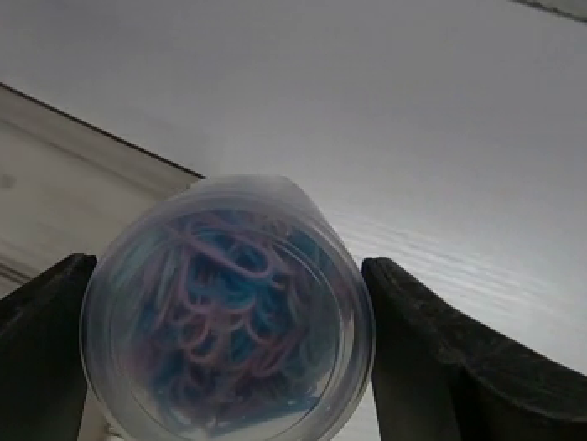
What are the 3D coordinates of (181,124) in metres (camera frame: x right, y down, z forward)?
(-0.064, -0.055, 0.371)

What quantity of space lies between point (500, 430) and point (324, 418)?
0.235 feet

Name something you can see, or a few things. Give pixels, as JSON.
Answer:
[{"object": "round clear pot", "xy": [227, 347]}]

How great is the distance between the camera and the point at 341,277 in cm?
13.1

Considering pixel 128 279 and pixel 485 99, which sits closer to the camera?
pixel 128 279

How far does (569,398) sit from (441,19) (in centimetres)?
37.3

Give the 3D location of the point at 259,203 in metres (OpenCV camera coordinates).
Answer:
(-0.007, -0.003, 0.127)

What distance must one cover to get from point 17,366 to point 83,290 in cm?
3.5

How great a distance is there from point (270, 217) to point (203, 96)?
0.262 metres

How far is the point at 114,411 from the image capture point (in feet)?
0.431

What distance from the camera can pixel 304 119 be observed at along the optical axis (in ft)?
1.261

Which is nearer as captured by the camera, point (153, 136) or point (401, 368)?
point (401, 368)

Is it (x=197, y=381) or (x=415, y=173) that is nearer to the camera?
(x=197, y=381)

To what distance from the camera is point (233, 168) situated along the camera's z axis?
0.373 m

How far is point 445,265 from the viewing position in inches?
15.32

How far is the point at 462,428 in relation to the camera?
0.080 metres

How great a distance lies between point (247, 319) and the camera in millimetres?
131

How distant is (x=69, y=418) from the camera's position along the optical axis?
123mm
